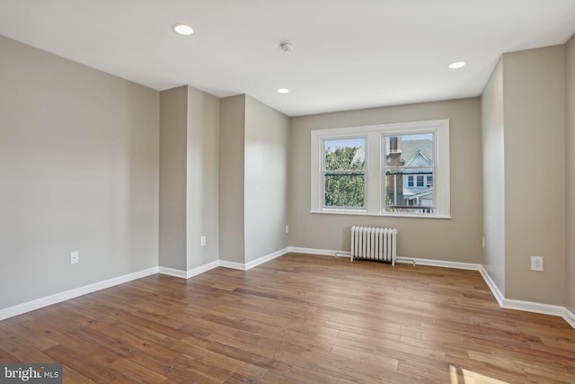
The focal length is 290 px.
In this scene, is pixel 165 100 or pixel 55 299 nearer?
pixel 55 299

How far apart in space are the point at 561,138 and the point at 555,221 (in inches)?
29.0

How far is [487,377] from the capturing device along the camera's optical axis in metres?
1.78

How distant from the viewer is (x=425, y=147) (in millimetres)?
4500

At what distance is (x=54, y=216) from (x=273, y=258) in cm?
292

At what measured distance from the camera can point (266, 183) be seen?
4629 mm

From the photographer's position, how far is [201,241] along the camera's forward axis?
3.99 meters

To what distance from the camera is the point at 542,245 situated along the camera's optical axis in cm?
265

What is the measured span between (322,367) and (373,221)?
10.4 ft

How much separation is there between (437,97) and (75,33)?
424cm

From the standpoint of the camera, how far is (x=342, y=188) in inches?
199

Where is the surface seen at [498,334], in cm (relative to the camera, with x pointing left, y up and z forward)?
(-165, -111, 230)

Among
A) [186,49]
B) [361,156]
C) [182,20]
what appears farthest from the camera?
[361,156]

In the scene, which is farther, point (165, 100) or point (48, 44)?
point (165, 100)

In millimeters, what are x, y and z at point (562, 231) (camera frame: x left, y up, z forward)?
(-2421, -348, 2590)

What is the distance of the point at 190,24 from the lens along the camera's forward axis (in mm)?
2328

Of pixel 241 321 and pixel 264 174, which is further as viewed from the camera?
pixel 264 174

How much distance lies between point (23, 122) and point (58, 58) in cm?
73

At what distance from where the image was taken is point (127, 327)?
239 centimetres

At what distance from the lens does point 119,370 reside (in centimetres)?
183

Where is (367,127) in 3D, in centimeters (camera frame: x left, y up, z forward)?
(-129, 104, 474)

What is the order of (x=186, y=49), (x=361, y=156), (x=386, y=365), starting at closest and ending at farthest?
1. (x=386, y=365)
2. (x=186, y=49)
3. (x=361, y=156)

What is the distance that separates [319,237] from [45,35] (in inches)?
168
